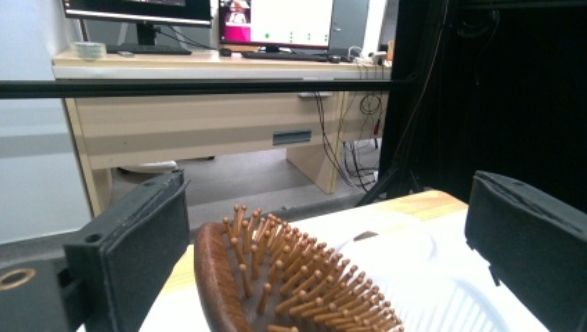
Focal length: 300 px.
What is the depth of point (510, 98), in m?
1.188
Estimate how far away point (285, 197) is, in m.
1.699
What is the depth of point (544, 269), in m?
0.068
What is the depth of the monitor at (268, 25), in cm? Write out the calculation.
Actual span ≈ 60.2 cm
Edges: (219, 25), (330, 25)
Span in the image = 330 − 219 = 111 px
Depth = focal length × actual span / span in the image = 300 × 60.2 / 111 = 162.7 cm
